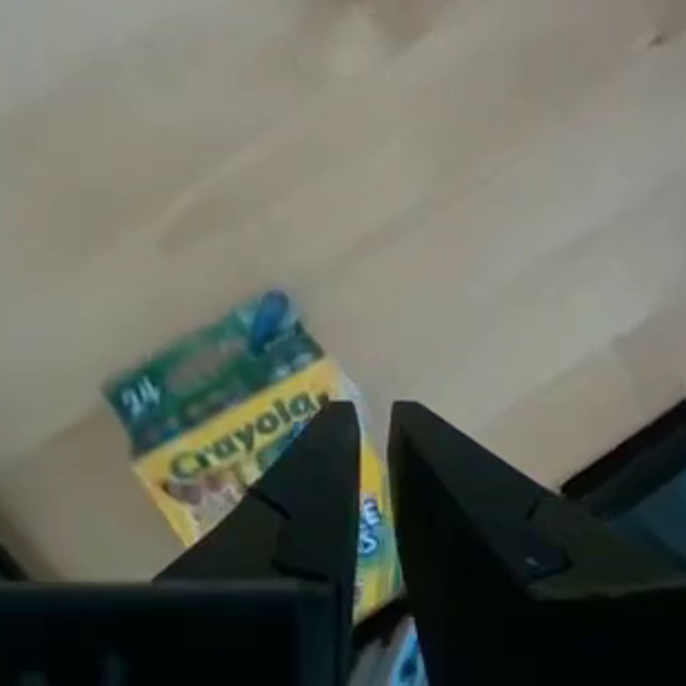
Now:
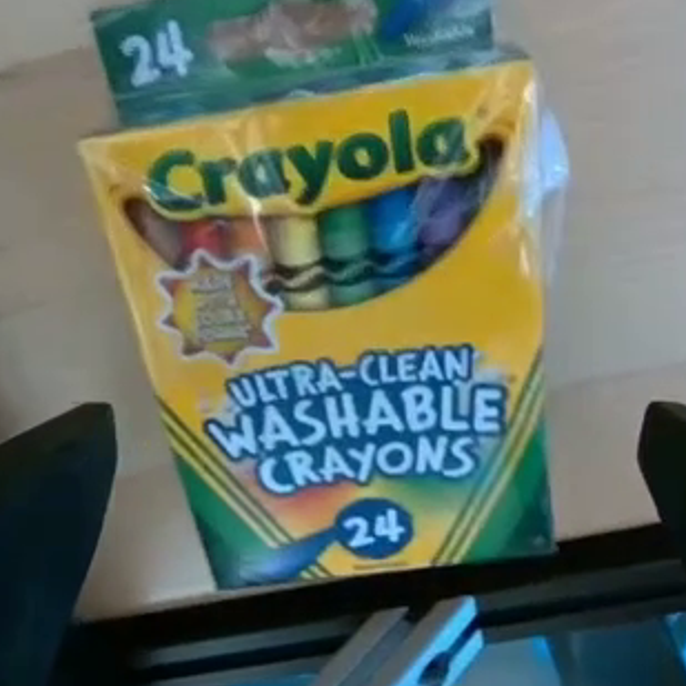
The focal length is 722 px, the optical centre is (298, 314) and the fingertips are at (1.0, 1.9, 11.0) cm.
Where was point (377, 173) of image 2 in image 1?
[276, 427]
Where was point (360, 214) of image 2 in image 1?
[273, 449]
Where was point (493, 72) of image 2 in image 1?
[313, 368]
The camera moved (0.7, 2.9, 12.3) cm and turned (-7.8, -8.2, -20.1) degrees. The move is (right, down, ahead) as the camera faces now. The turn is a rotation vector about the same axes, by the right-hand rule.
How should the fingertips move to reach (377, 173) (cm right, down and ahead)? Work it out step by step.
Match in image 1: (276, 427)
Lens distortion: small
Corrected for the turn = (276, 427) rotated by (7.8, 8.2, 20.1) degrees = (357, 333)
Parallax in y = 333 - 173 = 160 px
Pixels from centre = 333 - 314 = 19 px
Depth = (focal length * move down - pixels from centre * move ahead) / parallax = (722 * 2.9 - 19 * 12.3) / 160 = (2093.8 - 233.7) / 160 = 1860.1 / 160 = 11.6 cm
Right of the camera = (x - centre x) * depth / focal length = (377 - 298) * 11.6 / 722 = 1.3 cm
Down from the camera = (y - centre y) * depth / focal length = (173 - 314) * 11.6 / 722 = -2.3 cm
Offset = (right, down, depth) - fingertips = (1.3, -2.3, 11.6) - (1.0, 1.9, 11.0) = (0.3, -4.2, 0.6) cm
Between the fingers? no
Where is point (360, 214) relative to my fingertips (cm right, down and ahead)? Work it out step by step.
Match in image 1: (273, 449)
Lens distortion: small
Corrected for the turn = (273, 449) rotated by (7.8, 8.2, 20.1) degrees = (347, 352)
Parallax in y = 352 - 214 = 138 px
Pixels from centre = 352 - 314 = 38 px
Depth = (focal length * move down - pixels from centre * move ahead) / parallax = (722 * 2.9 - 38 * 12.3) / 138 = (2093.8 - 467.4) / 138 = 1626.4 / 138 = 11.8 cm
Right of the camera = (x - centre x) * depth / focal length = (360 - 298) * 11.8 / 722 = 1.0 cm
Down from the camera = (y - centre y) * depth / focal length = (214 - 314) * 11.8 / 722 = -1.6 cm
Offset = (right, down, depth) - fingertips = (1.0, -1.6, 11.8) - (1.0, 1.9, 11.0) = (0.0, -3.5, 0.8) cm
Between the fingers? no
